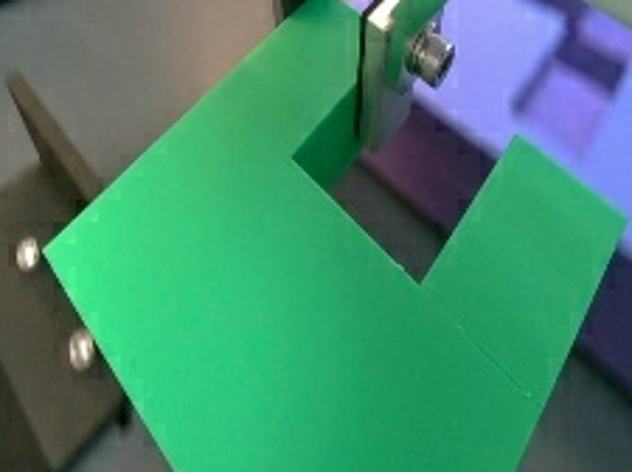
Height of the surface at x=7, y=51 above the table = 0 millimetres
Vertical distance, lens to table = 181 millimetres
